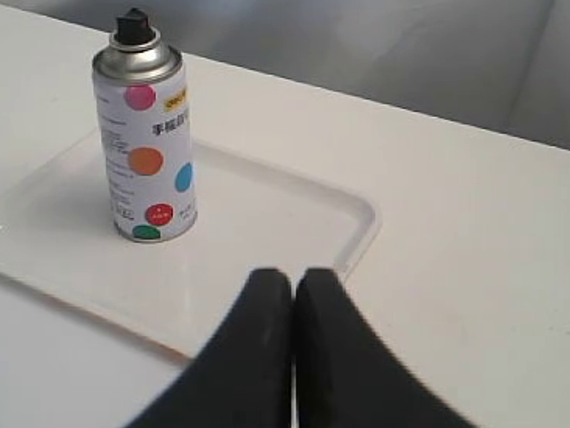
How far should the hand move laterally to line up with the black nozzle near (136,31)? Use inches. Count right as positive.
-3.4

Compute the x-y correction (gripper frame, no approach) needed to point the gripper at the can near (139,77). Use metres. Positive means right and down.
(-0.083, 0.044)

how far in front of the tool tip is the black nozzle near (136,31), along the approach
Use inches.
14.2

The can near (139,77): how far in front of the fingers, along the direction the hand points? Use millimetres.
347

